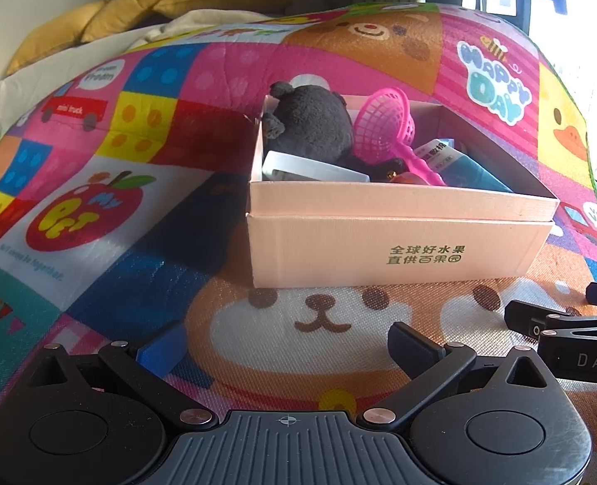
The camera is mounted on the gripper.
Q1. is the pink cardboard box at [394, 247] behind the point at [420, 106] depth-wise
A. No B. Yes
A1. A

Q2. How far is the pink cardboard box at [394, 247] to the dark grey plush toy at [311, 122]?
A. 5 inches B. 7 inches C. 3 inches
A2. A

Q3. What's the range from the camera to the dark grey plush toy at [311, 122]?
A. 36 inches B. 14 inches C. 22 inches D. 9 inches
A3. D

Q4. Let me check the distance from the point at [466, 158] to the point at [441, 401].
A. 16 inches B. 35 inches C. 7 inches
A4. C

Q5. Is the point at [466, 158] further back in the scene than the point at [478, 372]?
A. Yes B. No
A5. A

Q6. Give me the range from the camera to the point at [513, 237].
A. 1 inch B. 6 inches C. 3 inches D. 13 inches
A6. B

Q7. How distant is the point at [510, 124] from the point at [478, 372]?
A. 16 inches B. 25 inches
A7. A

